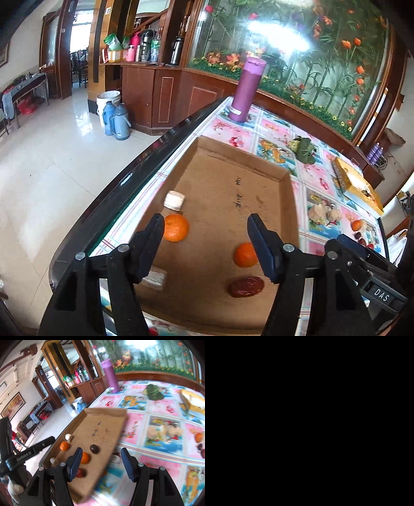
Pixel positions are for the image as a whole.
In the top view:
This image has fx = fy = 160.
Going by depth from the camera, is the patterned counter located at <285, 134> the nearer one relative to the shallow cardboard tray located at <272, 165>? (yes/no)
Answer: No
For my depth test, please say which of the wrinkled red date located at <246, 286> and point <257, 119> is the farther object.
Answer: Point <257, 119>
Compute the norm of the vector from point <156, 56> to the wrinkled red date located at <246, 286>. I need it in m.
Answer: 1.707 meters
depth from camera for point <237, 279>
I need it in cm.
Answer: 16.9 centimeters
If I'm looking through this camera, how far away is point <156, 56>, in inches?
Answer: 46.2 inches
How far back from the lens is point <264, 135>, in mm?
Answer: 478 millimeters
